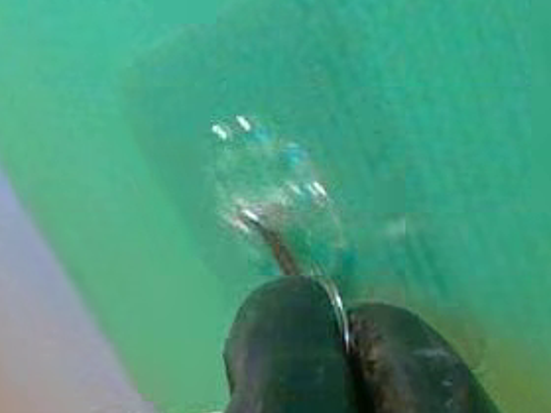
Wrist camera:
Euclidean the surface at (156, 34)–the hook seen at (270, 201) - 2.7 centimeters.
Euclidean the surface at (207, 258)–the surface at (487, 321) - 4.9 centimeters.
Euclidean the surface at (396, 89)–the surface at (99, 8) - 4.8 centimeters.
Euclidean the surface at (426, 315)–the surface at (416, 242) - 1.1 centimeters.
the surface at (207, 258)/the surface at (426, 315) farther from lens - The surface at (207, 258).
